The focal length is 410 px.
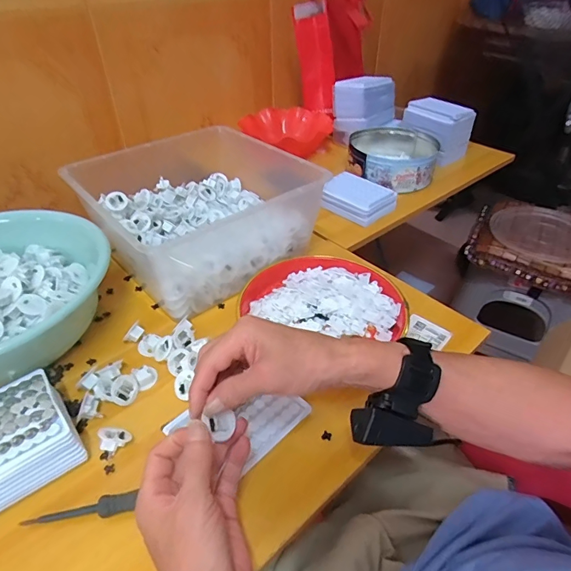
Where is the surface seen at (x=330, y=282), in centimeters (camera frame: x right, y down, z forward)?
(6.4, -0.4, 59.2)

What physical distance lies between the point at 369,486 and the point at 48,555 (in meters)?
0.31

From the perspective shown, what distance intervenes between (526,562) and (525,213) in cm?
82.3

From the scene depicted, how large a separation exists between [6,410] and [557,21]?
47.78 inches

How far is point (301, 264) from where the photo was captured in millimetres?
612

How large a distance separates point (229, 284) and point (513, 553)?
1.358ft

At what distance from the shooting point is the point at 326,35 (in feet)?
2.86

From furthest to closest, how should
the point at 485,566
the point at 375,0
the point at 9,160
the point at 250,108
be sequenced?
the point at 375,0 > the point at 250,108 > the point at 9,160 > the point at 485,566

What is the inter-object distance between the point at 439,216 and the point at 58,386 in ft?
4.75

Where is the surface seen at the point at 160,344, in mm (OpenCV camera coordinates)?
(-152, 72, 503)

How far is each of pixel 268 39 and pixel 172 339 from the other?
0.76 m

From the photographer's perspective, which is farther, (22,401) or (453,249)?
(453,249)

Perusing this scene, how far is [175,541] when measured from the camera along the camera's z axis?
274mm

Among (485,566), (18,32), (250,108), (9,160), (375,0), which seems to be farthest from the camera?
(375,0)

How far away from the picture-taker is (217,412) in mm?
338

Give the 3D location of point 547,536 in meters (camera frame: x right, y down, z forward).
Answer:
(0.229, 0.220, 0.361)

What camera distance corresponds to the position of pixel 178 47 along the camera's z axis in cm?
82.9

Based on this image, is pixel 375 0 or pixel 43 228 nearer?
pixel 43 228

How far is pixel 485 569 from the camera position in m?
0.30

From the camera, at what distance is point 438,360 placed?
0.36 metres

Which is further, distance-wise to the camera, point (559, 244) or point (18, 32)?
point (559, 244)

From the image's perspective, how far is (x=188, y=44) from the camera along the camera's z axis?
0.83m

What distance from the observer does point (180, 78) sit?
2.845 ft
